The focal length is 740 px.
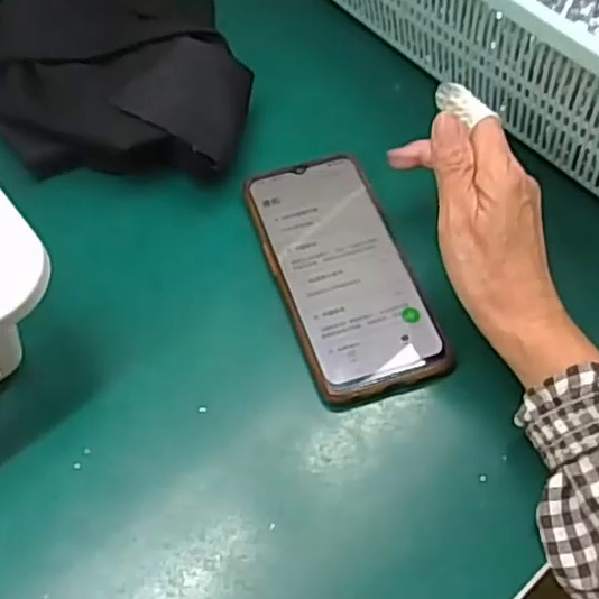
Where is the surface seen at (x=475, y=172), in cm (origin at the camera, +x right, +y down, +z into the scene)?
(8.8, -6.3, 37.8)

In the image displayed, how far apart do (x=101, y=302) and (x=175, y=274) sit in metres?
0.05

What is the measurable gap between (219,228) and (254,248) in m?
0.03

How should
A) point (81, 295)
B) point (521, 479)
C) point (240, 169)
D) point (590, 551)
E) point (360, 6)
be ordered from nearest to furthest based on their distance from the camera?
point (590, 551) < point (521, 479) < point (81, 295) < point (240, 169) < point (360, 6)

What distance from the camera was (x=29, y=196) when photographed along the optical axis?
47.5 centimetres

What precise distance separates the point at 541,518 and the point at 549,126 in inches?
9.55

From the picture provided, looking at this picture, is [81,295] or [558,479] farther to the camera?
[81,295]

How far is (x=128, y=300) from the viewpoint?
1.426 feet

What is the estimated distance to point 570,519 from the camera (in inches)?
13.81

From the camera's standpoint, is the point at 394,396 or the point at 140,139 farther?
the point at 140,139

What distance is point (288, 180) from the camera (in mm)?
479

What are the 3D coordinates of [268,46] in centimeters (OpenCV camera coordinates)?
(-2.2, -18.4, 56.6)

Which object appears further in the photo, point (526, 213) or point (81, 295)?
point (81, 295)

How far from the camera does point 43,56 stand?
505mm

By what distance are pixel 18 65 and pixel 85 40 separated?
5.0 centimetres

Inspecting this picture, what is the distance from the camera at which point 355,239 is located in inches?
17.71

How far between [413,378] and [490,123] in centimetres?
14.0

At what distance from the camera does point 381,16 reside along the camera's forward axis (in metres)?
0.54

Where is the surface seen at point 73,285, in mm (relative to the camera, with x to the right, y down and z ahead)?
(-133, -7, 441)

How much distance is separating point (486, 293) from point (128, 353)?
0.20 meters

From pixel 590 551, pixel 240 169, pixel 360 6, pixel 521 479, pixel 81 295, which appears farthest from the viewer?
pixel 360 6

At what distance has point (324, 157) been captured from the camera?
49.2cm

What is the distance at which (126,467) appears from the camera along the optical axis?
1.249ft
